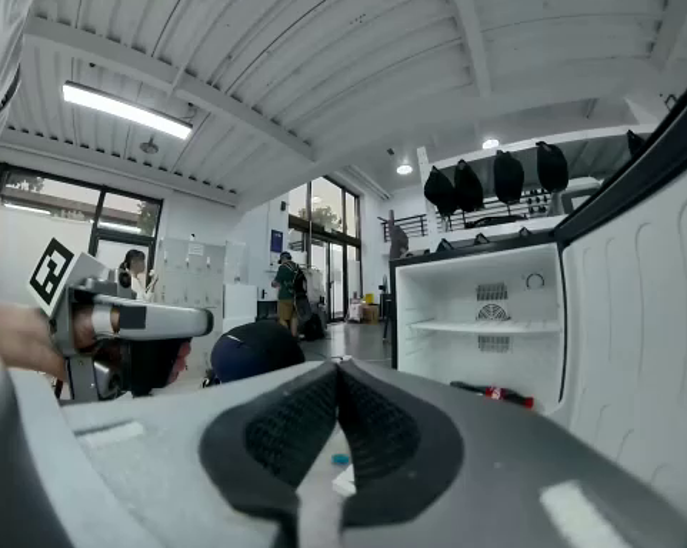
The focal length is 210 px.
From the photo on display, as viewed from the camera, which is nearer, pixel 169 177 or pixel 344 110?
pixel 344 110

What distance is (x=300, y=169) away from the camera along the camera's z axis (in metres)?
2.552

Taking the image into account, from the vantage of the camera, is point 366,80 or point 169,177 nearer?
point 366,80

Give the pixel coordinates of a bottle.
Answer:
[494, 393]

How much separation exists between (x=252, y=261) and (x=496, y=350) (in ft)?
12.428

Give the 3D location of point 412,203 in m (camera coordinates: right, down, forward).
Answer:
(1.882, -1.906, 5.511)

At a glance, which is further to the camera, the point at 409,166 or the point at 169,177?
the point at 409,166

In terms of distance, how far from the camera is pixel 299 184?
2868 millimetres

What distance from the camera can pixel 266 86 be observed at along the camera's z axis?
141.4cm

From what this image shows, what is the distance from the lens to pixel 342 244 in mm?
5718

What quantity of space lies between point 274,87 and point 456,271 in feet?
6.835

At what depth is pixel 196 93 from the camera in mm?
1186

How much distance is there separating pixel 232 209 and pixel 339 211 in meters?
3.056

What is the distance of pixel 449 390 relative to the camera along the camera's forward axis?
0.252 feet

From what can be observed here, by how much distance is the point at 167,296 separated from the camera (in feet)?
7.442

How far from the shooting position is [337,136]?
2.130 metres

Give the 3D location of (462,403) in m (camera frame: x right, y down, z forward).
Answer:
(0.042, 0.047, 0.067)

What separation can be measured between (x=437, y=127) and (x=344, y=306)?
15.272 feet
